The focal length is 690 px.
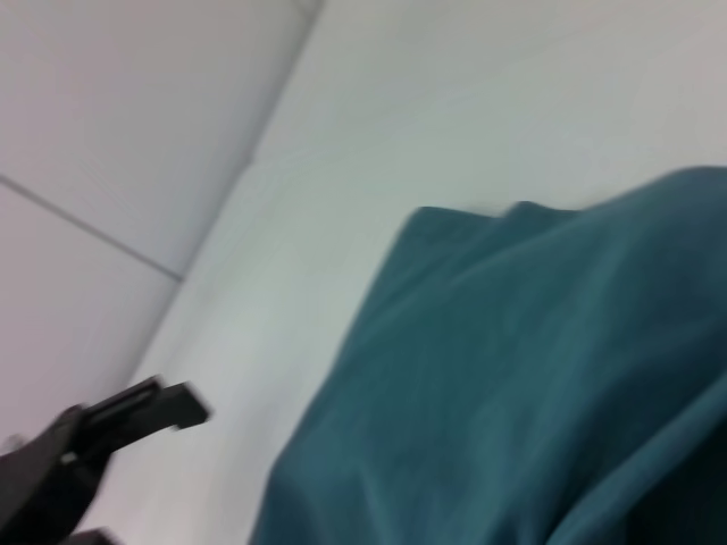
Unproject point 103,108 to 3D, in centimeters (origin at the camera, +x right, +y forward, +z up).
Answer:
(-28.6, 74.7, 18.0)

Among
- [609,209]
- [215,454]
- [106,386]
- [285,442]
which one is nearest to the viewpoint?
[609,209]

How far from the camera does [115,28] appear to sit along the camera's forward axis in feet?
2.46

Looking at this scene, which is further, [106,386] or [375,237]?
[106,386]

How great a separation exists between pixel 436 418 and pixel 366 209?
0.730 feet

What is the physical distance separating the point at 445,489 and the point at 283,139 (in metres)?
0.53

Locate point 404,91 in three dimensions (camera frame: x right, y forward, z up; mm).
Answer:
(29, 573, 153)

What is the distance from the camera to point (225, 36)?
82.5 centimetres

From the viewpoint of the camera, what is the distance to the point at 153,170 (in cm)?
78.0

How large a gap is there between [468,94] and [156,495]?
1.286 ft

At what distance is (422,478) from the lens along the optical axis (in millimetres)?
323

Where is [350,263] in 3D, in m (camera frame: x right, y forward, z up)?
(-0.014, 0.495, 0.008)

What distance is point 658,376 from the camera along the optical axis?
0.25 m

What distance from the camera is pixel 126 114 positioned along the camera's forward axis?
76.1cm

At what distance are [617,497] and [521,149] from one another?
232mm

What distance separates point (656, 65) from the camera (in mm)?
351

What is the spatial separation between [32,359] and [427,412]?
0.53 metres

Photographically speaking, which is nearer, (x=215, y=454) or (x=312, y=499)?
(x=312, y=499)

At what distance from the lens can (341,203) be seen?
22.03 inches

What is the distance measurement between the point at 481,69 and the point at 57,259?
48.5 centimetres

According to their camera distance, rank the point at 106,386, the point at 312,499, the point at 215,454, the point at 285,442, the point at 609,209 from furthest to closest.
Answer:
the point at 106,386 > the point at 215,454 > the point at 285,442 > the point at 312,499 > the point at 609,209

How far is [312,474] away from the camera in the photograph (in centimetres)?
38.5

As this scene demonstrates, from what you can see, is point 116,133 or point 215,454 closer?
point 215,454
